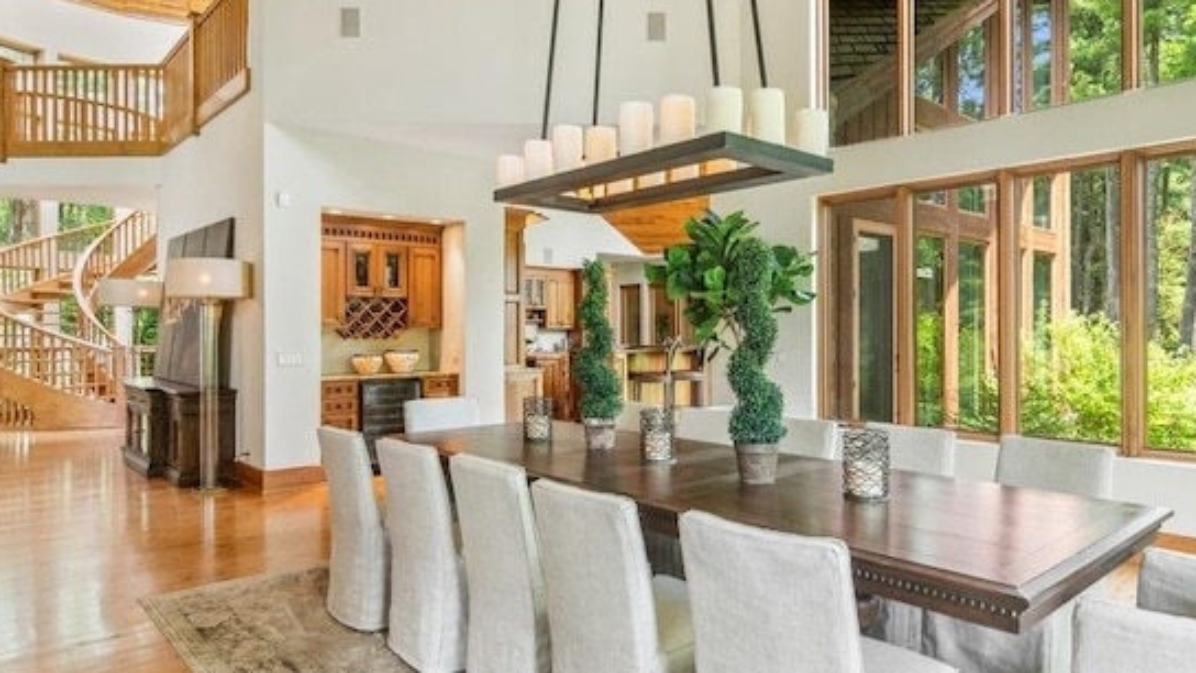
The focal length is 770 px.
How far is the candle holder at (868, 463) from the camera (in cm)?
242.4
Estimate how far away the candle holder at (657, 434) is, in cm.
308.6
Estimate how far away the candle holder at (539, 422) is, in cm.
365.2
